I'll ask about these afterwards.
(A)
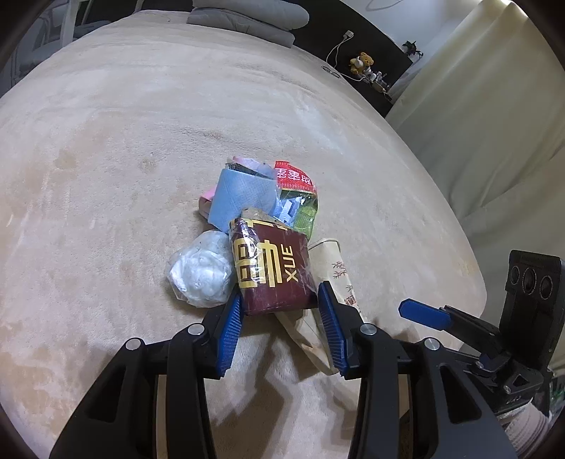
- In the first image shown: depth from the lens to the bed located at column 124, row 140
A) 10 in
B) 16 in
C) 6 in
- C) 6 in
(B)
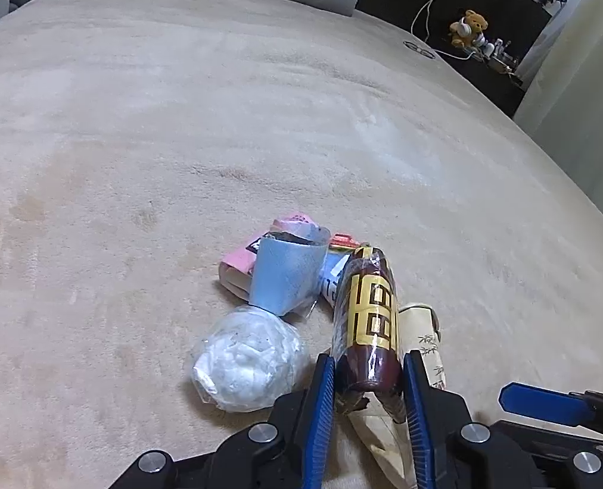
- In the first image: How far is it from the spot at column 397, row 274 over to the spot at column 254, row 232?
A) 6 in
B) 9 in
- B) 9 in
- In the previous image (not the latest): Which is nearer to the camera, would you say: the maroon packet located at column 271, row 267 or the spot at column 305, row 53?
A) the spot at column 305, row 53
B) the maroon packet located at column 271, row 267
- B) the maroon packet located at column 271, row 267
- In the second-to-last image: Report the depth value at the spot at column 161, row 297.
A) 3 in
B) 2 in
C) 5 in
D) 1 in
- C) 5 in
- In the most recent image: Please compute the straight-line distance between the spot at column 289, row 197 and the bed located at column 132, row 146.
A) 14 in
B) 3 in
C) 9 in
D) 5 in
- D) 5 in
